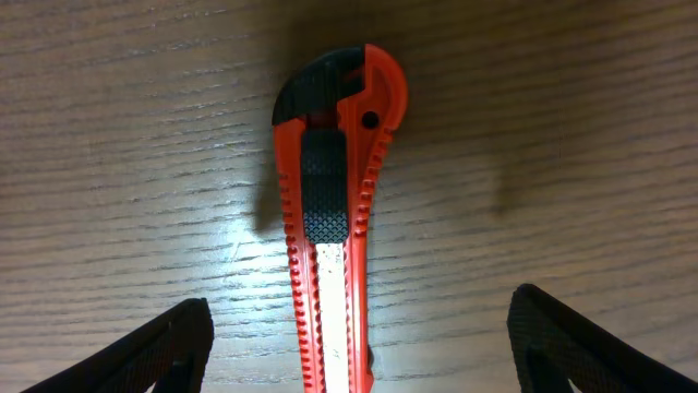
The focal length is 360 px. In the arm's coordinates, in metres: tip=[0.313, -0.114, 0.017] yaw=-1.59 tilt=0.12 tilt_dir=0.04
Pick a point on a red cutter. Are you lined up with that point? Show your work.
Red cutter: pixel (340, 105)
Where the gripper would land: (346, 282)
Gap right in the picture ~ -0.001 m
Gap up in the picture ~ 0.056 m
Picture right, in the arm's axes = (cos(yaw), sin(yaw)) = (cos(-1.59), sin(-1.59)) = (-0.019, -1.000)
Picture up, in the arm's axes = (-sin(yaw), cos(yaw)) = (1.000, -0.019)
Move = gap right * picture right + gap up * picture up = -0.001 * (-0.019, -1.000) + 0.056 * (1.000, -0.019) = (0.056, 0.000) m
New position = tip + move = (0.313, -0.114) + (0.056, 0.000) = (0.369, -0.114) m
Length of the move = sqrt(0.056**2 + 0.000**2) = 0.056 m
Lined up (within 0.02 m)? 0.056 >= 0.02, so no
